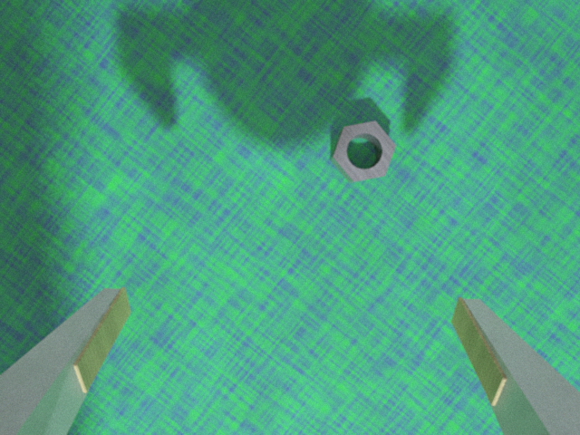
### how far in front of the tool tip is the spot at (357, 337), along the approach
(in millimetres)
48 millimetres

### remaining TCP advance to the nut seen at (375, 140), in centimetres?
8 centimetres

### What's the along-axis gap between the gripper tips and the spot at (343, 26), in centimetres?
12 centimetres

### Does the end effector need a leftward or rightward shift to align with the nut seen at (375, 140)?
Right

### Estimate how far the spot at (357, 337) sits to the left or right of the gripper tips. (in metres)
0.03 metres right

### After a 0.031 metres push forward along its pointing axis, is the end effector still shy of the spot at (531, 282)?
Yes

